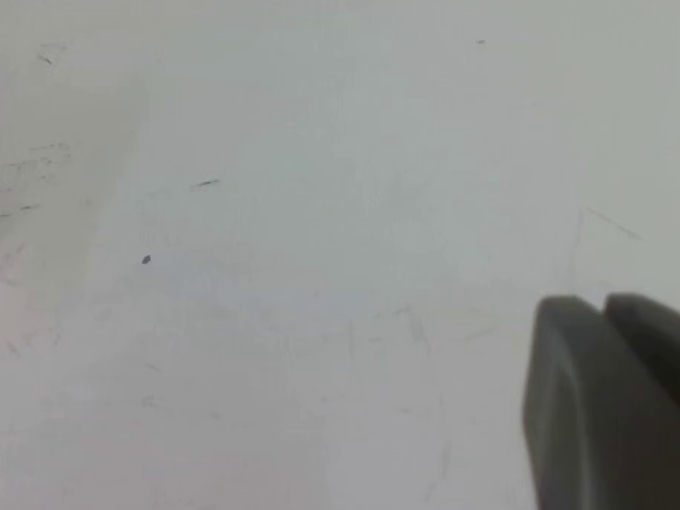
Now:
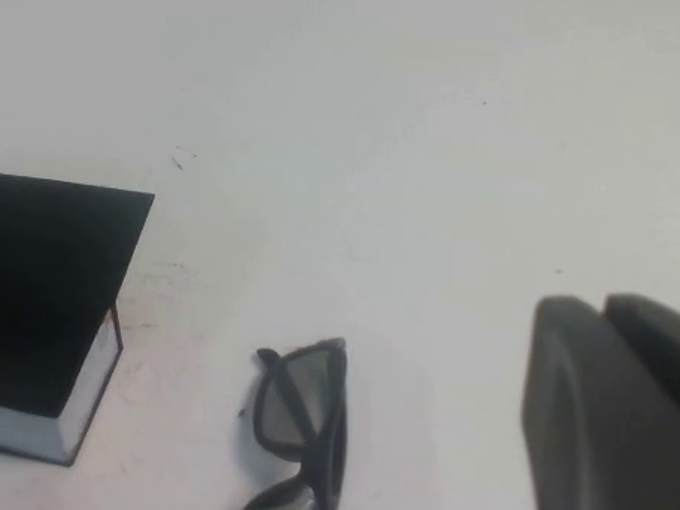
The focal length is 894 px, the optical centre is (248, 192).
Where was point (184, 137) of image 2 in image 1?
[47, 34]
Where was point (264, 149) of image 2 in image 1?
[137, 21]
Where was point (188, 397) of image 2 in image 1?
[80, 263]
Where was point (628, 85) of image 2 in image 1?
out of view
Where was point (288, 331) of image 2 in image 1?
[187, 172]
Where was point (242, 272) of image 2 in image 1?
[127, 133]
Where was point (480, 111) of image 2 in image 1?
out of view
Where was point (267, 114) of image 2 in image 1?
out of view
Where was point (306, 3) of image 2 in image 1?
out of view
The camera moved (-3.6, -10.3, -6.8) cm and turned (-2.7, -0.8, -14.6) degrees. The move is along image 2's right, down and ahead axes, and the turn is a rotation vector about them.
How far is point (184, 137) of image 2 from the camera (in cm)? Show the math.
Match in image 1: (47, 34)
Lens distortion: small
Without the rotation = (47, 34) rotated by (2.7, 0.8, 14.6) degrees = (110, -53)
Parallax in y = -53 - 137 = -190 px
Pixels from centre = -53 - 192 = -245 px
Depth = (focal length * move down - pixels from centre * move ahead) / parallax = (894 * (-10.3) - (-245) * (-6.8)) / (-190) = (-9208.2 - 1666) / (-190) = -10874.2 / (-190) = 57.2 cm
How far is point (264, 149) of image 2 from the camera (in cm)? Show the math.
Match in image 1: (137, 21)
Lens distortion: small
Without the rotation = (137, 21) rotated by (2.7, 0.8, 14.6) degrees = (201, -44)
Parallax in y = -44 - 149 = -193 px
Pixels from centre = -44 - 192 = -236 px
Depth = (focal length * move down - pixels from centre * move ahead) / parallax = (894 * (-10.3) - (-236) * (-6.8)) / (-193) = (-9208.2 - 1604.8) / (-193) = -10813 / (-193) = 56.0 cm
